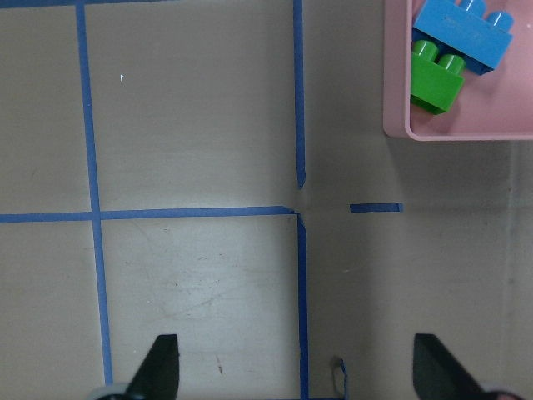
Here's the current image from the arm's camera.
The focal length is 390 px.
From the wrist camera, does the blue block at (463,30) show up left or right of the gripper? Right.
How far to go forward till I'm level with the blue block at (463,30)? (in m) Approximately 0.25 m.
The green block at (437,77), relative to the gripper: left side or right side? Right.
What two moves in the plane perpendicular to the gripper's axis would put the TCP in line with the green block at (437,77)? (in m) 0.16 m right, 0.16 m up.
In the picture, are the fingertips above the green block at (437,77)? No.
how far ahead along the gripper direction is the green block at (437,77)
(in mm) Approximately 254 mm.
